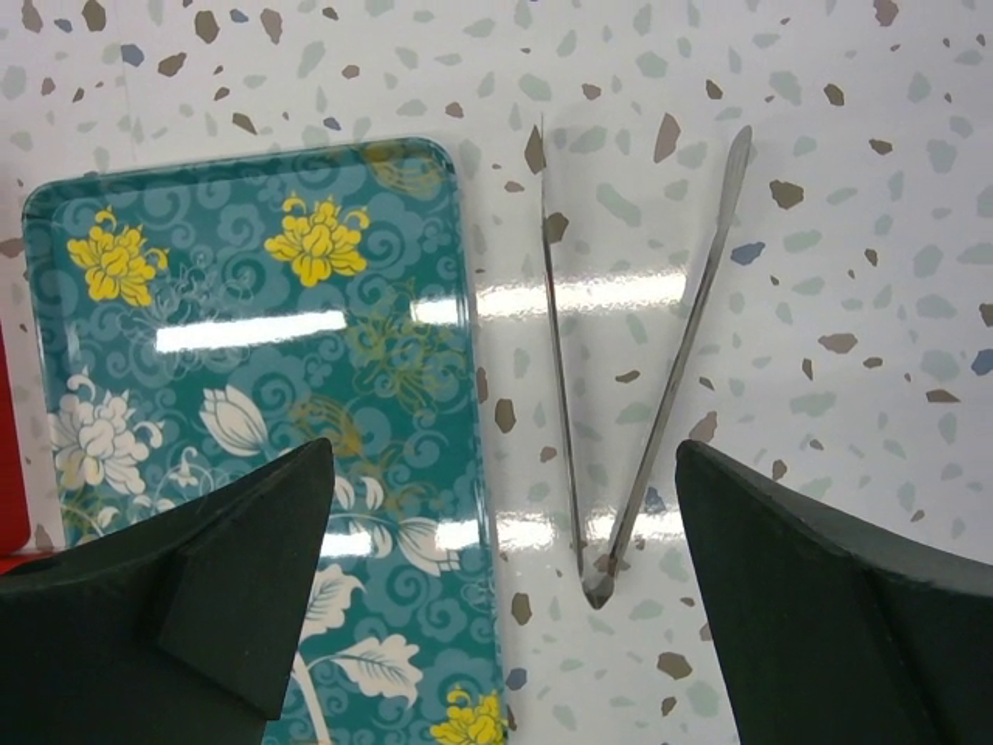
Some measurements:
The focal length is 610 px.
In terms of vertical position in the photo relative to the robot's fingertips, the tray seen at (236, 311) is further up.
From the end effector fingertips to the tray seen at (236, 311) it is 27.8 centimetres.
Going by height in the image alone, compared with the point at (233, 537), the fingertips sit higher.
